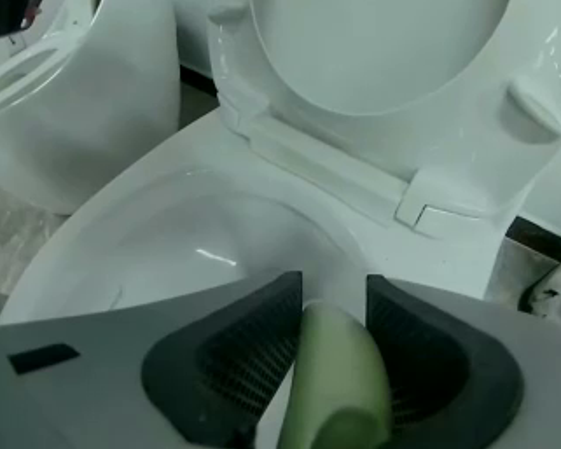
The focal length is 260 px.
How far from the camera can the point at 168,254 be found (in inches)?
12.43

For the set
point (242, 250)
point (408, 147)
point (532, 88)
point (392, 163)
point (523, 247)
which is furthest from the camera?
point (523, 247)

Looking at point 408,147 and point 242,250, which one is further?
point 242,250

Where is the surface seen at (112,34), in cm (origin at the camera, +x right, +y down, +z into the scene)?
(-39.2, -37.8, 44.8)

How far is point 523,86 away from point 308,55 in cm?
18.6

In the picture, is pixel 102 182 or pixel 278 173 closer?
pixel 278 173

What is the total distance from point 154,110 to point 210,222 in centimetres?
52.0

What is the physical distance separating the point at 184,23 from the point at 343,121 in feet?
3.16

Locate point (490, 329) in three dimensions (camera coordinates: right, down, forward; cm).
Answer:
(5.2, 3.1, 5.7)

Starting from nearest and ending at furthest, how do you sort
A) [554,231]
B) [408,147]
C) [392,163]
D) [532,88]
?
[532,88] → [408,147] → [392,163] → [554,231]

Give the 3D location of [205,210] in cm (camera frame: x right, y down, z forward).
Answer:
(-8.9, -1.4, 31.8)

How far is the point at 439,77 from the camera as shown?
164 mm

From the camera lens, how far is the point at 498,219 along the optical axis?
0.21m

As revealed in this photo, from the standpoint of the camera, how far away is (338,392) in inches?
3.03

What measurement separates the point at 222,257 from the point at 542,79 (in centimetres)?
36.7

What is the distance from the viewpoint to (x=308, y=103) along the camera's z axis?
0.20 metres

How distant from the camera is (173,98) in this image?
69.0cm

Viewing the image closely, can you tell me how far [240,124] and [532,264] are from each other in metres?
0.80

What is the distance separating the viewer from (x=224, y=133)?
1.028 feet

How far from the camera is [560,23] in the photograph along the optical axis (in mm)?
66

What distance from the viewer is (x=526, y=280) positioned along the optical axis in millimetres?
534

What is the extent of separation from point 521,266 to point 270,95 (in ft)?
2.50

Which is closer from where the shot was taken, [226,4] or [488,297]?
[226,4]
